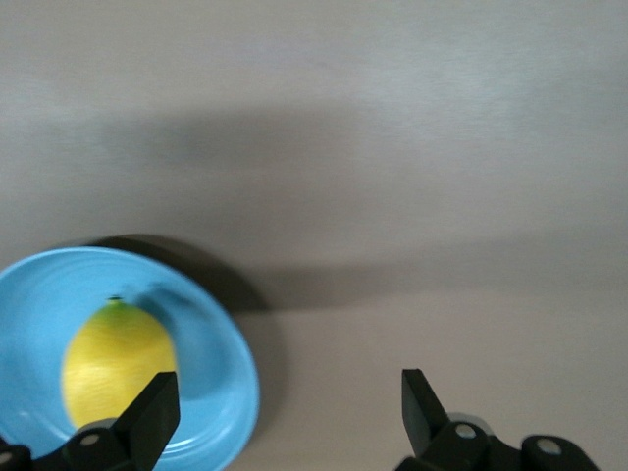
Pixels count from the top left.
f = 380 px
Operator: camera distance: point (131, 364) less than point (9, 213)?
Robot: Yes.
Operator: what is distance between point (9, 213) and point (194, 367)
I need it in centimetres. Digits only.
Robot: 16.2
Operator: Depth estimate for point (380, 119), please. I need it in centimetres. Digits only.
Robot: 22.2
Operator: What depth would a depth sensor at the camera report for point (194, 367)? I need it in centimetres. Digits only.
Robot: 27.2
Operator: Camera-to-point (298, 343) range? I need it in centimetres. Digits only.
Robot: 27.0
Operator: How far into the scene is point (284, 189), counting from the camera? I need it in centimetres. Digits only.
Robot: 23.8
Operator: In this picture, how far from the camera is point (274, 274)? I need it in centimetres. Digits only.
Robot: 25.5
